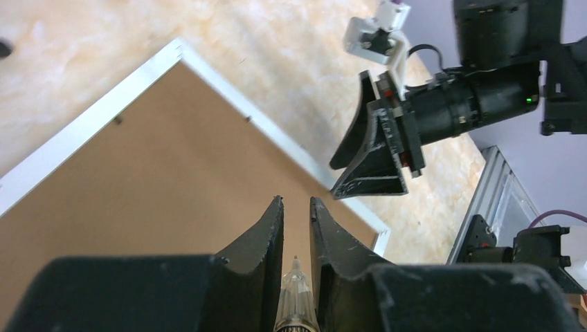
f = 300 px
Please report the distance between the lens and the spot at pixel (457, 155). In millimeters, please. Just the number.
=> 586
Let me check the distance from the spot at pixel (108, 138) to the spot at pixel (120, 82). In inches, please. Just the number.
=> 2.3
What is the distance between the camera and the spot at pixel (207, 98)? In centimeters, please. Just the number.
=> 32.3
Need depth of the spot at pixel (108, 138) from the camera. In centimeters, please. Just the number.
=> 26.1
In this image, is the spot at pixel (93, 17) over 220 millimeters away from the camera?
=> yes
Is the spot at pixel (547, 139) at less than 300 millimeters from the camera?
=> no
